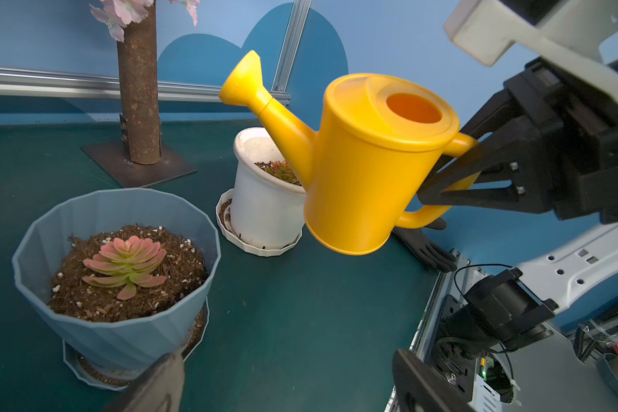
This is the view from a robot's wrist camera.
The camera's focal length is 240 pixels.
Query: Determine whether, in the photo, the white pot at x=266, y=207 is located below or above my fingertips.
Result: above
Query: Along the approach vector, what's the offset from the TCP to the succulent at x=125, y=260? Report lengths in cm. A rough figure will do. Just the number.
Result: 11
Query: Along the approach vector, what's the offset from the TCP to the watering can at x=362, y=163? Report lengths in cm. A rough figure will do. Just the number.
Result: 9
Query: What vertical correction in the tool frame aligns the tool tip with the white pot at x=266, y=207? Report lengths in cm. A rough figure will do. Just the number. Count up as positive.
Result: -5
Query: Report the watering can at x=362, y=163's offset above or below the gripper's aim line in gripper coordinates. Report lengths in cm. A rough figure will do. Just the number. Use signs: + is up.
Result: 5
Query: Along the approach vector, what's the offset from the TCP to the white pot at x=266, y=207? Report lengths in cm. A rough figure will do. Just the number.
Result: 25
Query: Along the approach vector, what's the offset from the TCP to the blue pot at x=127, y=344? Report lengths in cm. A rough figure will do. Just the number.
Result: 5
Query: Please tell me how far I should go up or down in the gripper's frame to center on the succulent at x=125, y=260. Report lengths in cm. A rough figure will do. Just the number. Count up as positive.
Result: -3
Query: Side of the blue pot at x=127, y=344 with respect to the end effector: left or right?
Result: left
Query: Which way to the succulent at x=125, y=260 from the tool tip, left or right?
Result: left
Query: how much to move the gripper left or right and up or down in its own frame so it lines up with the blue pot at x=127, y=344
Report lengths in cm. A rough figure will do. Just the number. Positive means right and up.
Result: [-12, -6]
